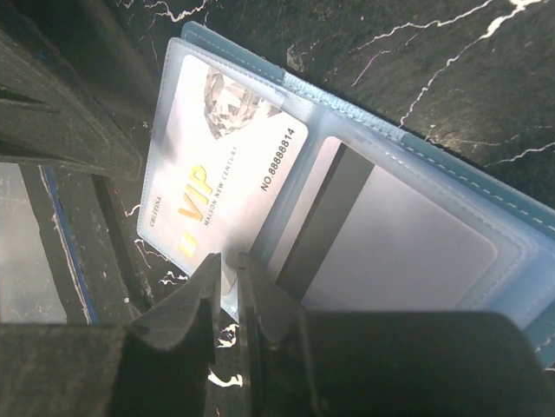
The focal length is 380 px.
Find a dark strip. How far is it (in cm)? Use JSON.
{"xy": [351, 168], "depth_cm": 11.1}
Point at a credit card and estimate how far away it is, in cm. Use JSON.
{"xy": [226, 152], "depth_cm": 13.8}
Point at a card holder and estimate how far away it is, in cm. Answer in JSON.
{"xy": [535, 249], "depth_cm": 8.8}
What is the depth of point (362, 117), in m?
0.110
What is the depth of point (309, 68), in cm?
12.2
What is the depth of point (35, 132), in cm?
12.9
